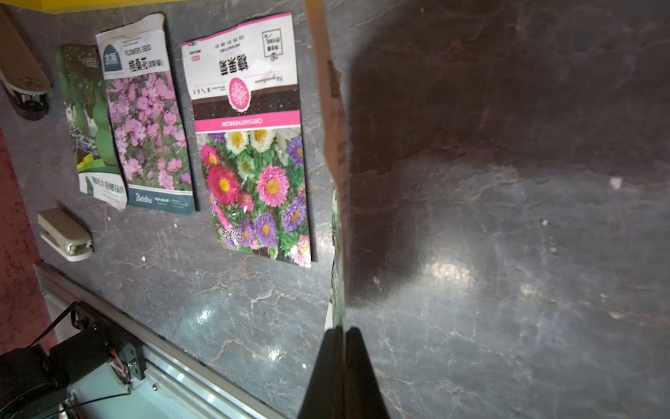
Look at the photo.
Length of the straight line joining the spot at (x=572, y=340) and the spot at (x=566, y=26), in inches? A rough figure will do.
About 6 inches.
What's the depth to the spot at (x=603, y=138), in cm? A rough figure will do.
The spot at (x=603, y=138) sits about 12 centimeters away.
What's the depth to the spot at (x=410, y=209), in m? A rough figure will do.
The depth is 0.17 meters.
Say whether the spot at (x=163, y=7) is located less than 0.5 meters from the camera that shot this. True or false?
true
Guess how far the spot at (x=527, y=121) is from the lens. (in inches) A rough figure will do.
Roughly 5 inches from the viewpoint.
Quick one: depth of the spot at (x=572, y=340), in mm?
The depth is 145 millimeters.
